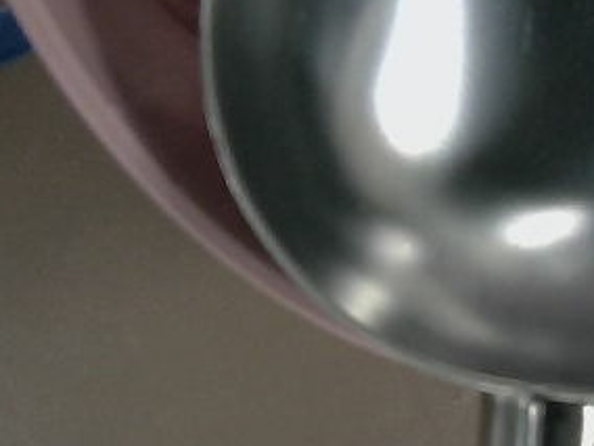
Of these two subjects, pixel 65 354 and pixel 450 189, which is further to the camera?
pixel 65 354

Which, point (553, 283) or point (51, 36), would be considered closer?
point (553, 283)

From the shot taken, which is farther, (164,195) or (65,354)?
(65,354)

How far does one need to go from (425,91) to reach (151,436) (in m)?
0.148

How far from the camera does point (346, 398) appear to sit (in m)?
0.246

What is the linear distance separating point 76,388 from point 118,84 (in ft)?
0.376

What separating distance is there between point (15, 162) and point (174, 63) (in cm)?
8.0

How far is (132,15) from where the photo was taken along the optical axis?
15.5 centimetres

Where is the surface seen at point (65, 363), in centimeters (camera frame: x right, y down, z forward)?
(-5.4, 3.4, 23.7)

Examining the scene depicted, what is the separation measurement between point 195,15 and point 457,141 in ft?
0.190

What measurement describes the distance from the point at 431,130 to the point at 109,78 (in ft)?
0.160

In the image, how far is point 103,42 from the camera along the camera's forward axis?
0.484ft

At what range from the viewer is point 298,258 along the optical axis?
0.126 meters

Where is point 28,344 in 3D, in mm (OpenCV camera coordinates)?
(-62, 29, 234)

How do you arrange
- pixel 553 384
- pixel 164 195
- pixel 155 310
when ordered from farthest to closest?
1. pixel 155 310
2. pixel 164 195
3. pixel 553 384

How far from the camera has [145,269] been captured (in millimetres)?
232

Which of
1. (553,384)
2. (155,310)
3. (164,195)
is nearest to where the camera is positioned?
(553,384)

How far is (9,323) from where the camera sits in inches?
9.16

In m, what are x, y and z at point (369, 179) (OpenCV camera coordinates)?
(0.009, -0.006, 0.125)

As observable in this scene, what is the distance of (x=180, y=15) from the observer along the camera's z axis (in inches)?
6.36

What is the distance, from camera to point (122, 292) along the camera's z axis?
233 millimetres

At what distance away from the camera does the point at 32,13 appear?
0.143 metres

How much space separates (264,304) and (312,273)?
11.3 centimetres
